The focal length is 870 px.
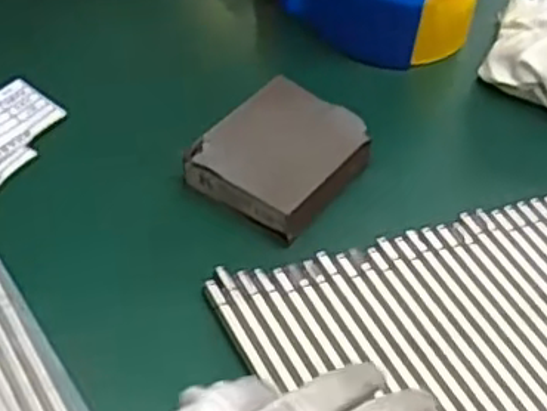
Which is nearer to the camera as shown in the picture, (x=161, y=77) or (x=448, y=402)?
(x=448, y=402)

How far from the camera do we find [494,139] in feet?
1.641

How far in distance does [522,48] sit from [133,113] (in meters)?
0.228

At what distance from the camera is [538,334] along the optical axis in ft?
1.315

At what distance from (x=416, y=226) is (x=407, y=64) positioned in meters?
0.131

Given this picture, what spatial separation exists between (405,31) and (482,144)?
82 mm

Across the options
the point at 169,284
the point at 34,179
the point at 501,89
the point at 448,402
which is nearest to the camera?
the point at 448,402

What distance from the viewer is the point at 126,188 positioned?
45.8cm

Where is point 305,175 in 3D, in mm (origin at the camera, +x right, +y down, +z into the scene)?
(16, -15, 439)

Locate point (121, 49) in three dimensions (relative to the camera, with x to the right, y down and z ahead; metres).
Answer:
(-0.092, -0.095, 0.535)

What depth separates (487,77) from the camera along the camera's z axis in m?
0.516

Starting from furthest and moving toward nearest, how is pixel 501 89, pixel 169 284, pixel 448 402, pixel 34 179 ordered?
pixel 501 89, pixel 34 179, pixel 169 284, pixel 448 402

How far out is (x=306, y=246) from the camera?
1.424 feet

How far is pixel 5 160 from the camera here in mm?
472

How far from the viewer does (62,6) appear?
0.561 m

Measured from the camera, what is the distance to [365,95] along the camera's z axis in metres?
0.524

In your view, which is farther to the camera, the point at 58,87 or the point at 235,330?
the point at 58,87

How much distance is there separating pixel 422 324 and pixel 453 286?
0.028m

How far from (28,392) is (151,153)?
0.152 meters

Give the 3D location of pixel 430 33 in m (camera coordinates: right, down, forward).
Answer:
(0.098, -0.107, 0.531)

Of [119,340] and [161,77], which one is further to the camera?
[161,77]

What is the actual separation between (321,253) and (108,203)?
0.114 metres

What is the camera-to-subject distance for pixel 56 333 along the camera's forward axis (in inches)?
15.65
